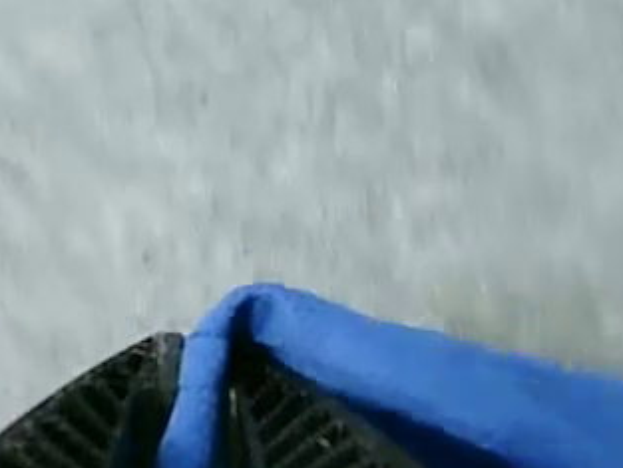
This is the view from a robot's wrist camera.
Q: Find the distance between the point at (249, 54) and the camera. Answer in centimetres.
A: 26.0 cm
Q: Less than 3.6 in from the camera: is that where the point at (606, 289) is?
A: No
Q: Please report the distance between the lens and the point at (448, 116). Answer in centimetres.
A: 24.4 cm
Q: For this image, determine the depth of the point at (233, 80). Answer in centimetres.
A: 25.6 cm
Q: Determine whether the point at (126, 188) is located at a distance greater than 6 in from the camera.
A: Yes
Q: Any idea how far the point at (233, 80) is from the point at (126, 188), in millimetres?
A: 45 mm
